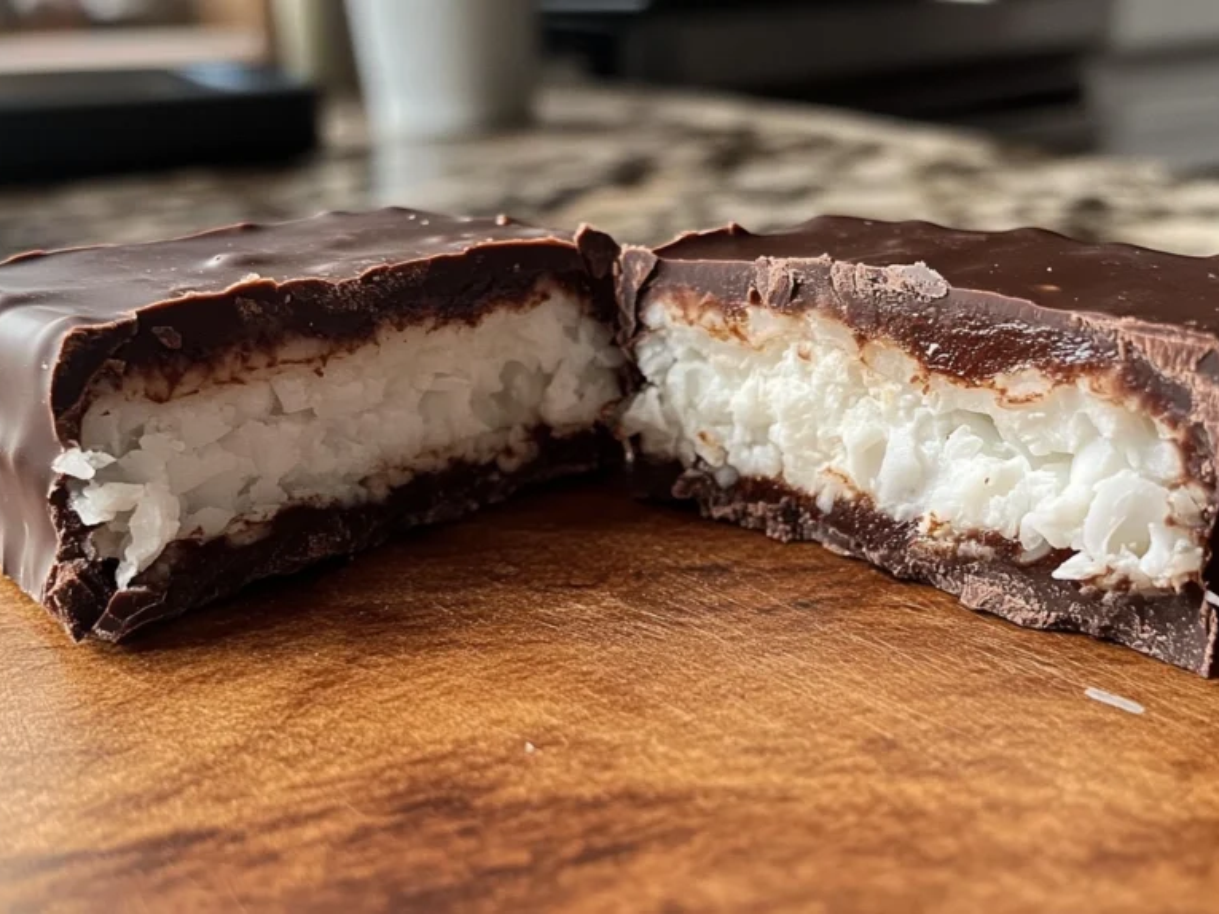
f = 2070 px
Need the white coconut filling at (921,440)'s length. (in meters) 0.036
what is distance of the white coconut filling at (921,440) to the camera
(in meters) 0.126
Tell me how far into the scene the chocolate bar half at (1003,413) sits, measured from the camera. (in meters) 0.121
